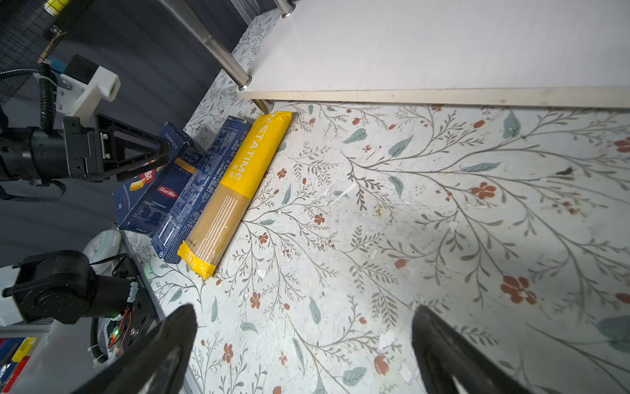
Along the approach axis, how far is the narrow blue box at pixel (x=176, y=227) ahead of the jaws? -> 25cm
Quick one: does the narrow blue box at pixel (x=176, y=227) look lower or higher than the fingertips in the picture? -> higher
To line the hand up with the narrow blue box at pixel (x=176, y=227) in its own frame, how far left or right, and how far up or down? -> 23cm left / 13cm down
